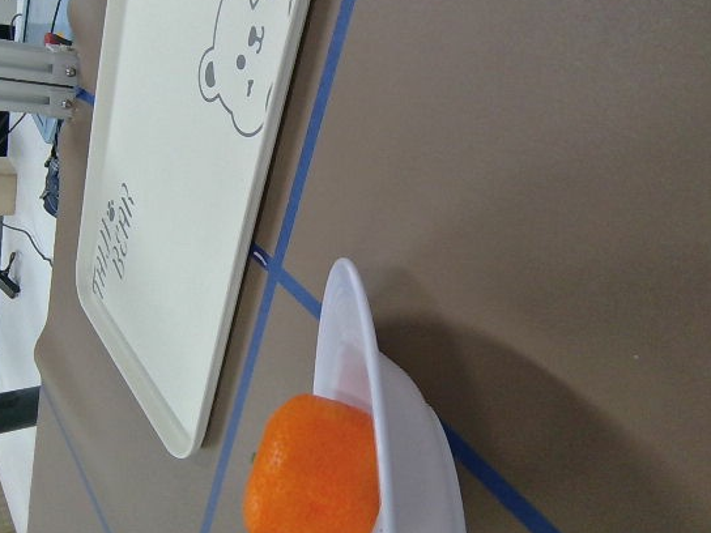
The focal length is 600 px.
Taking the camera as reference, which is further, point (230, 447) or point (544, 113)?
point (230, 447)

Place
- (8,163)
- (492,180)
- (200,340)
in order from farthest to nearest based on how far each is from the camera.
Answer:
(8,163) → (200,340) → (492,180)

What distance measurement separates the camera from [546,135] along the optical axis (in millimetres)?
227

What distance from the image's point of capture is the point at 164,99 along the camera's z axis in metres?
0.454

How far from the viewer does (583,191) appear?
0.716 ft

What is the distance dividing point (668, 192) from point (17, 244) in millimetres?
1322

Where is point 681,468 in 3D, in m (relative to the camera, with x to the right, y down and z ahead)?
(0.105, 0.065, 0.200)

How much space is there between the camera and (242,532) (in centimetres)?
41.5

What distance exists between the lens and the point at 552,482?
0.234 meters

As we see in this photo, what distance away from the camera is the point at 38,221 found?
1105 millimetres

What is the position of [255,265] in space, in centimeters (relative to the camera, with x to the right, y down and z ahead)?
(-6.3, 0.0, 37.9)

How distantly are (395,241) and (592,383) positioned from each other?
109 mm

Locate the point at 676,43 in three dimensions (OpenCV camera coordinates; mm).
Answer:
(102, -71, 192)

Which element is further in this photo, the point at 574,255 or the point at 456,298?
the point at 456,298

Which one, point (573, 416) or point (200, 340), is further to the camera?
point (200, 340)

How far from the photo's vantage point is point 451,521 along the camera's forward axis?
18.3cm

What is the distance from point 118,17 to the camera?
1.641 ft

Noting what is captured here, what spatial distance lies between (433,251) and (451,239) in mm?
12

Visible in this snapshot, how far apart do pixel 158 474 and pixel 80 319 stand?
213 millimetres

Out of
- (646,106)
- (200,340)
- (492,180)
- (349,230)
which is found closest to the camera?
(646,106)

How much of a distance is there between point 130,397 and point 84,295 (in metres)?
0.125

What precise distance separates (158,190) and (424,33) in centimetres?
27.8

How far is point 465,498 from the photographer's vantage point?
266 mm
